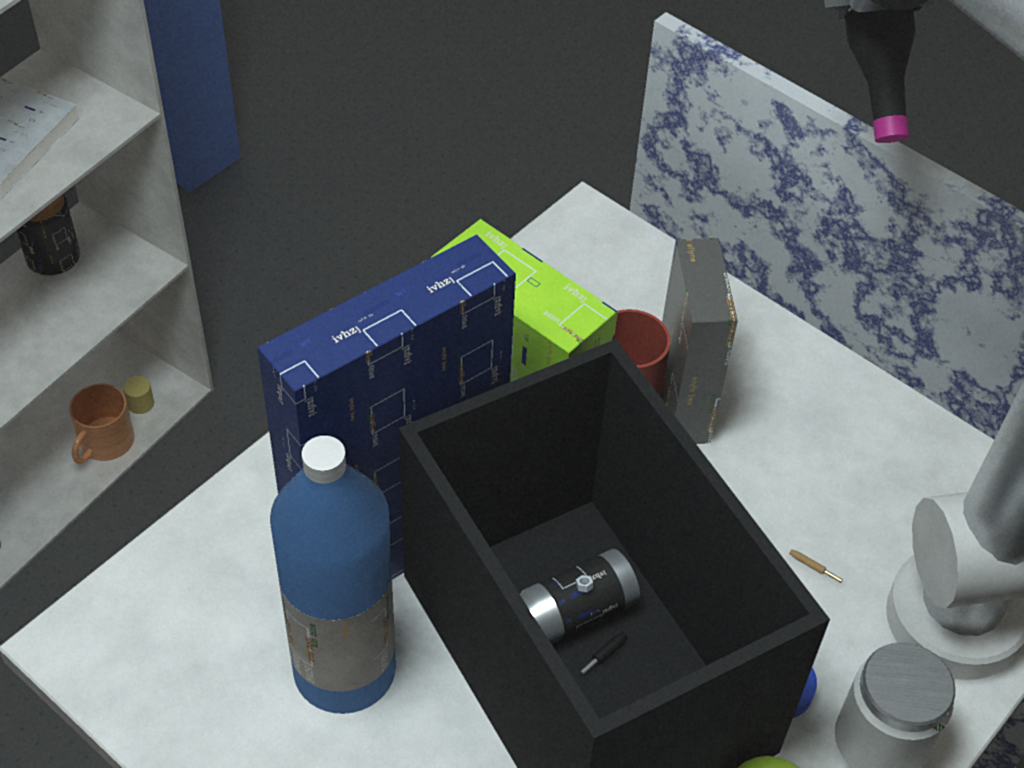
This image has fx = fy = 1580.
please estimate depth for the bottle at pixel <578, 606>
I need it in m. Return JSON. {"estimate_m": 1.3}
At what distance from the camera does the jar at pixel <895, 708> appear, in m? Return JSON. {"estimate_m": 1.2}
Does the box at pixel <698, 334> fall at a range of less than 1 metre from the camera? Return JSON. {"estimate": false}
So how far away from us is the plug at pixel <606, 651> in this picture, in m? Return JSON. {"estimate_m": 1.4}
